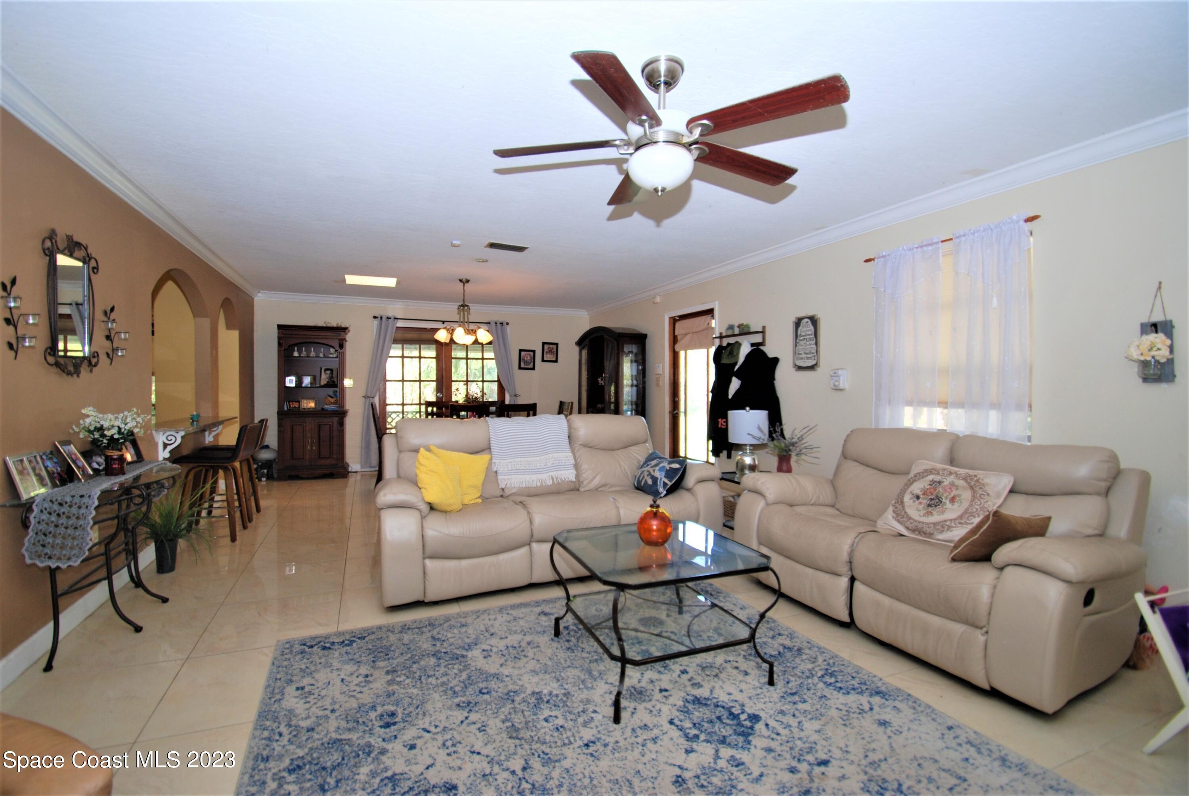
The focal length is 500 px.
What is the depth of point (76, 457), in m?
2.451
